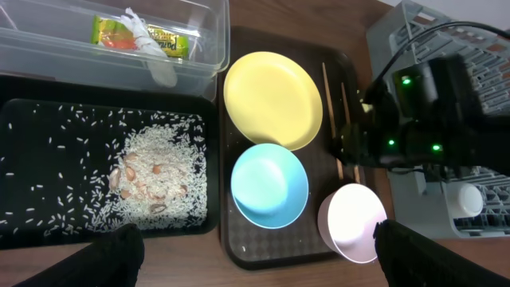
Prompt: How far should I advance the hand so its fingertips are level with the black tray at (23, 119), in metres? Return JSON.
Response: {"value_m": 0.221}

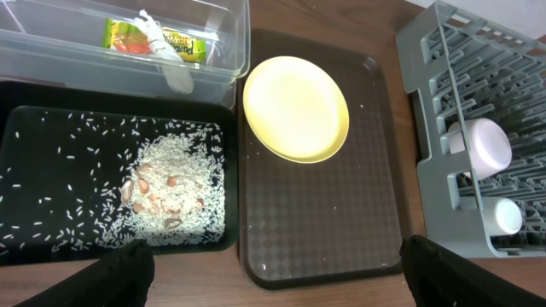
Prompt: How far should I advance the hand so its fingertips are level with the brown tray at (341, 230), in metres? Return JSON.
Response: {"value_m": 0.262}

